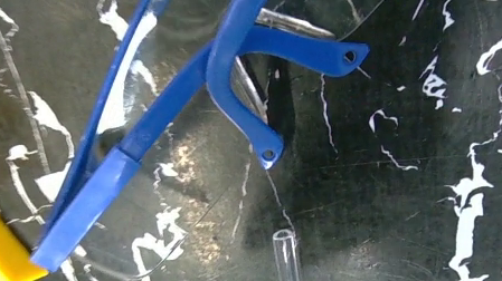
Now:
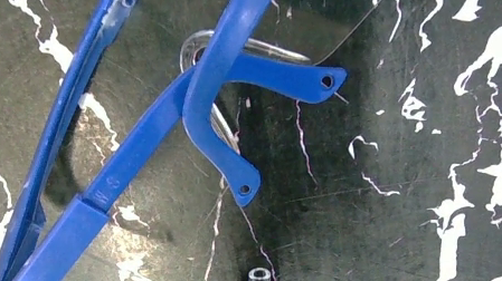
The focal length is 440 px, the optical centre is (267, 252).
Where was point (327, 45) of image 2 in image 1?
[351, 21]
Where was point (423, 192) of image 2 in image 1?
[441, 169]
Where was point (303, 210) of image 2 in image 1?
[324, 178]
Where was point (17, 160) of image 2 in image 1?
[79, 116]
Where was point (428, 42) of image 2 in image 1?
[451, 21]
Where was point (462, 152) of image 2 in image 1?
[482, 131]
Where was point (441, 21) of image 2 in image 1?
[465, 0]
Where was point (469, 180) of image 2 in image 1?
[488, 160]
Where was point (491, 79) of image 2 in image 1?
out of view
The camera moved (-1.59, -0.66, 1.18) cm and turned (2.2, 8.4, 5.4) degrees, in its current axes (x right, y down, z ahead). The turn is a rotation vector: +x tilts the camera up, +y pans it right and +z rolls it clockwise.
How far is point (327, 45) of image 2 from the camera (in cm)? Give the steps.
Match in image 1: (351, 21)
Lens distortion: small
Corrected for the turn = (351, 21) rotated by (-2.2, -8.4, -5.4) degrees = (264, 41)
Shift in x = 264 − 327 = -63 px
Pixels from centre = 264 − 267 = -3 px
Depth = (focal length × move right − pixels from centre × move ahead) ÷ shift = (440 × (-1.59) − (-3) × 1.18) ÷ (-63) = (-699.6 − (-3.54)) ÷ (-63) = -696.06 ÷ (-63) = 11.0 cm
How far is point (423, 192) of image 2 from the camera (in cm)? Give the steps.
Match in image 1: (441, 169)
Lens distortion: small
Corrected for the turn = (441, 169) rotated by (-2.2, -8.4, -5.4) degrees = (362, 177)
Shift in x = 362 − 423 = -61 px
Pixels from centre = 362 − 267 = 95 px
Depth = (focal length × move right − pixels from centre × move ahead) ÷ shift = (440 × (-1.59) − 95 × 1.18) ÷ (-61) = (-699.6 − 112.1) ÷ (-61) = -811.7 ÷ (-61) = 13.3 cm
